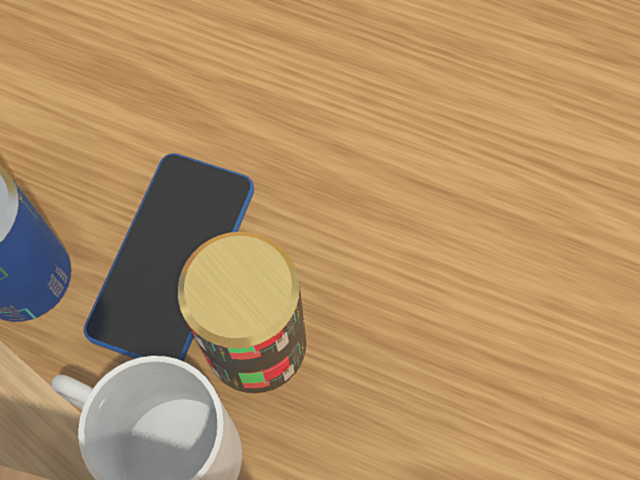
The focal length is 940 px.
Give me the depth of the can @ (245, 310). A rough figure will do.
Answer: ~50 centimeters
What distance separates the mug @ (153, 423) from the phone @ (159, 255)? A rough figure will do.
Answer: ~11 centimeters
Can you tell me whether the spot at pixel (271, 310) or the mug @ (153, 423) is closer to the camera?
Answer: the spot at pixel (271, 310)
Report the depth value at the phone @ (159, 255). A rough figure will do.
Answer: ~64 centimeters
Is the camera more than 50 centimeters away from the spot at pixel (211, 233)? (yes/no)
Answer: yes
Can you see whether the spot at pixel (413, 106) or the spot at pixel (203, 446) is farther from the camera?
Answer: the spot at pixel (413, 106)
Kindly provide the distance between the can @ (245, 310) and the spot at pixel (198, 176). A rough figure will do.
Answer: ~18 centimeters
